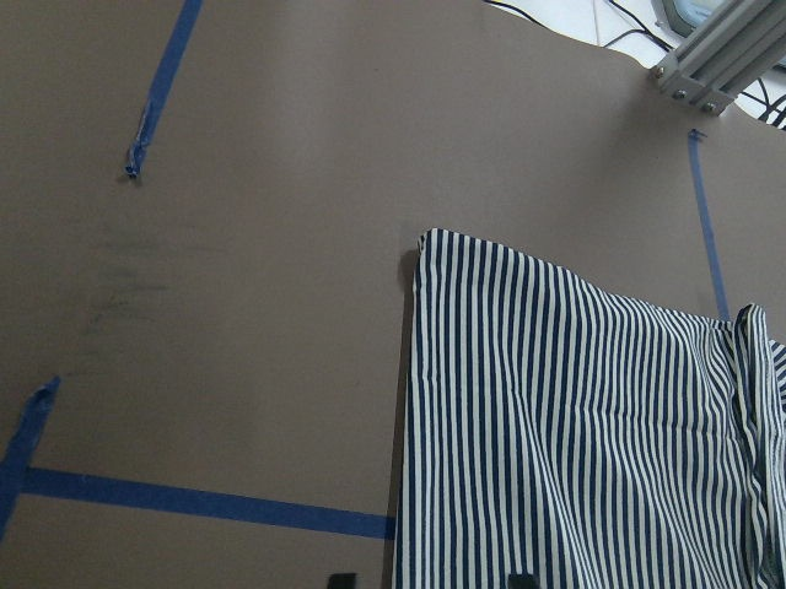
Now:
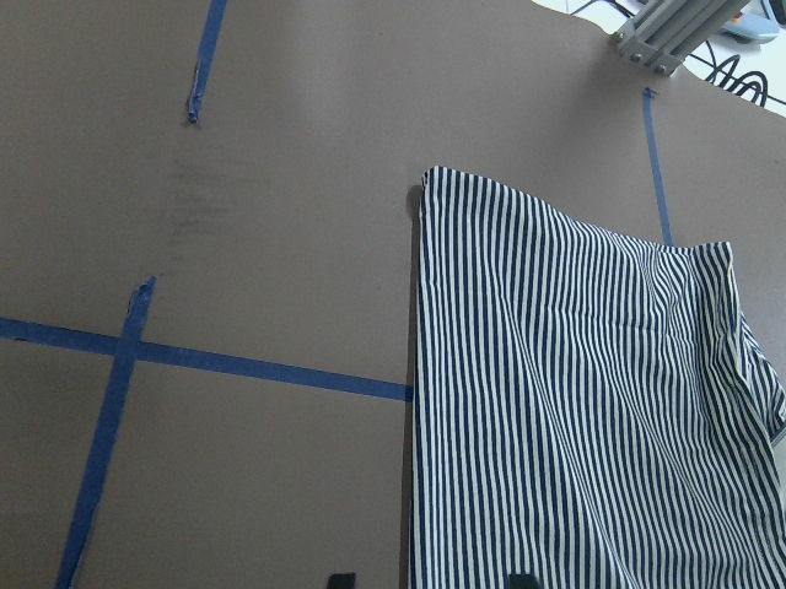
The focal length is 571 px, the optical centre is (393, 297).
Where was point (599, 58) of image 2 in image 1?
[636, 95]
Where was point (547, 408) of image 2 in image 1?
[573, 546]
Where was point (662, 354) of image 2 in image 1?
[722, 462]
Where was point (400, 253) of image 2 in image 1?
[388, 337]
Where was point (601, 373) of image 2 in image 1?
[644, 491]
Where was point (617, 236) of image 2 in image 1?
[662, 312]
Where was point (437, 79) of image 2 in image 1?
[443, 122]
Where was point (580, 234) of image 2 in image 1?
[616, 312]
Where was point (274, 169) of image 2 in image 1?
[231, 234]
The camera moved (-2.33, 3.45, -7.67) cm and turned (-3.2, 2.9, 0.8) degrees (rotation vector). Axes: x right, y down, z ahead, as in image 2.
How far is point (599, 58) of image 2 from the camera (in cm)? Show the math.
Same point in image 1: (636, 95)
Lens distortion: small
Corrected for the turn = (636, 95) rotated by (3.2, -2.9, -0.8) degrees = (604, 60)
Shift in x = 604 - 599 = 5 px, too small to triangulate
Depth ~ 55.4 cm
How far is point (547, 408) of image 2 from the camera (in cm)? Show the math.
Same point in image 1: (573, 546)
Lens distortion: small
Corrected for the turn = (573, 546) rotated by (3.2, -2.9, -0.8) degrees = (541, 503)
Shift in y = 503 - 408 = 95 px
Pixels from centre = 503 - 297 = 206 px
Depth = (focal length * move down - pixels from centre * move ahead) / shift = (571 * 3.45 - 206 * (-7.67)) / 95 = (1969.95 - (-1580.02)) / 95 = 3549.97 / 95 = 37.4 cm
